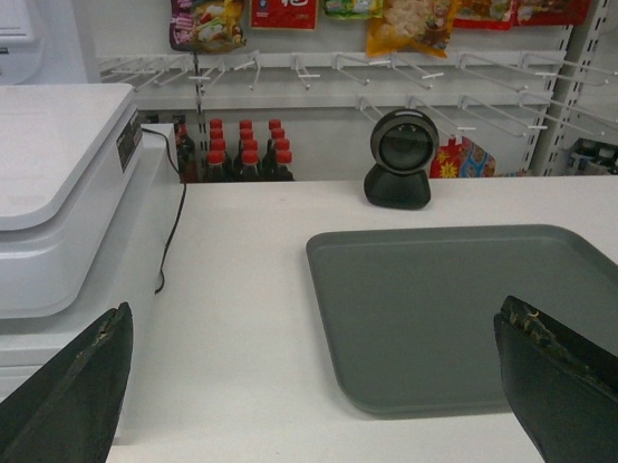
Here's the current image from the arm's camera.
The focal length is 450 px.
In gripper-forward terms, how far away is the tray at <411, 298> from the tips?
28.7cm

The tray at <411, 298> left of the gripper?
no

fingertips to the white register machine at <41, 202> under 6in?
no

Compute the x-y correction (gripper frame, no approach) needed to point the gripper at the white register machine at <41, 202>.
14.2cm to the left / 5.5cm down

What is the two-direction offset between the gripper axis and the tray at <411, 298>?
13.8cm to the right / 24.3cm down

